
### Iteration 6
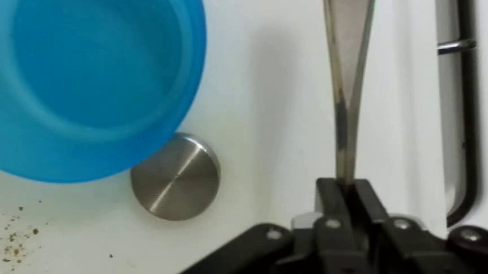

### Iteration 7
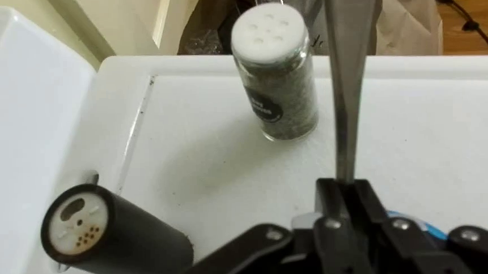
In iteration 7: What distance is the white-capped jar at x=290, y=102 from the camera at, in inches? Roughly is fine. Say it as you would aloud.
Ten inches
